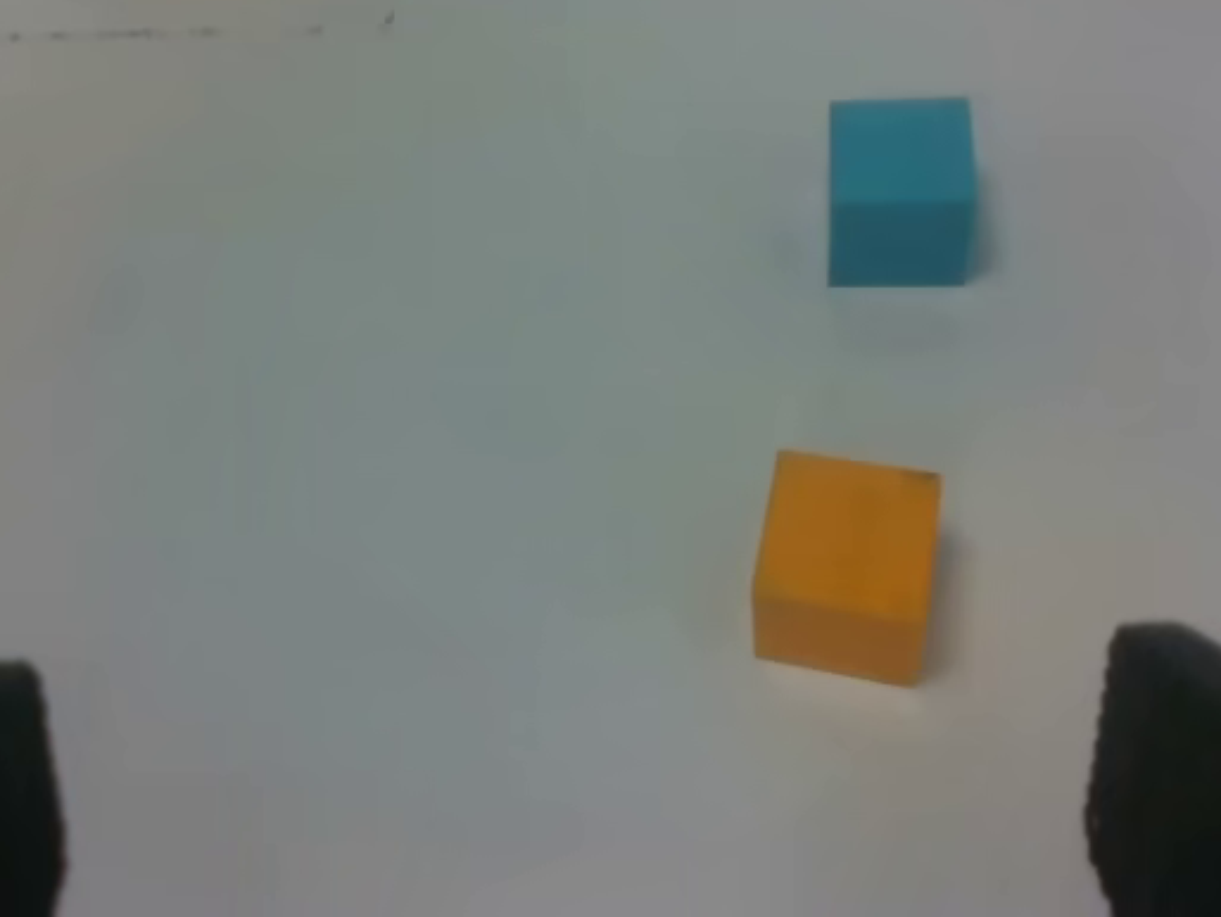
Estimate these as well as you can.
Prompt: Is the orange block at (844, 578) small enough across to fit a 90 mm opening? True or false?
Response: true

Prompt: Determine whether the blue block at (901, 155) is narrower than 20 mm. True or false?
Response: false

Prompt: Tell me the distance from the viewpoint to the blue block at (901, 155). (in millimetres)
Response: Close to 416 mm.

